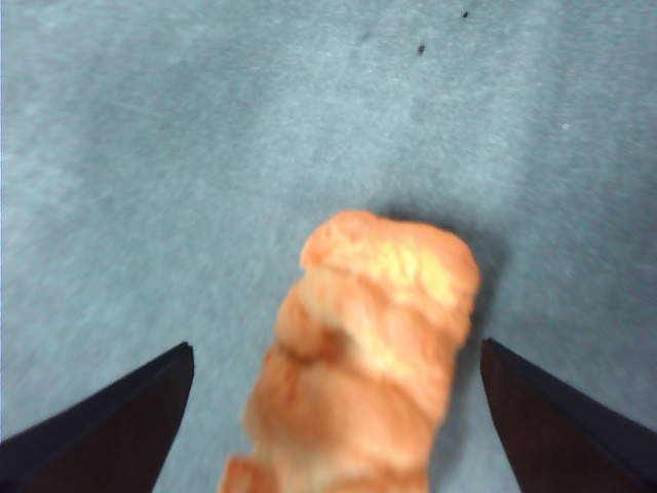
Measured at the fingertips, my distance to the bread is 1 centimetre.
